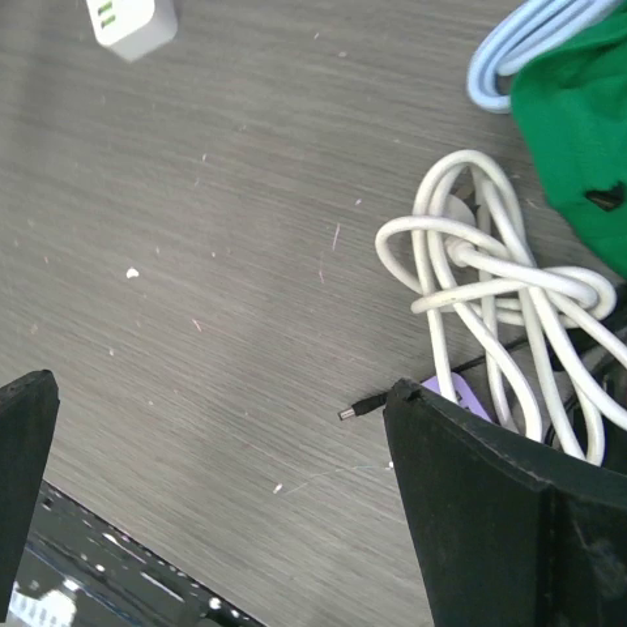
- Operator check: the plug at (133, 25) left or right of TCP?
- Looks like left.
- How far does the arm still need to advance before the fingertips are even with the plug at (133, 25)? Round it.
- I'd say 31 centimetres.
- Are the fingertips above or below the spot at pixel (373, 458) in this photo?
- In the photo, the fingertips are above the spot at pixel (373, 458).
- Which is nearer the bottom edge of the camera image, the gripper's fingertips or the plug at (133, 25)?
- The gripper's fingertips are nearer the bottom of the camera image than the plug at (133, 25).
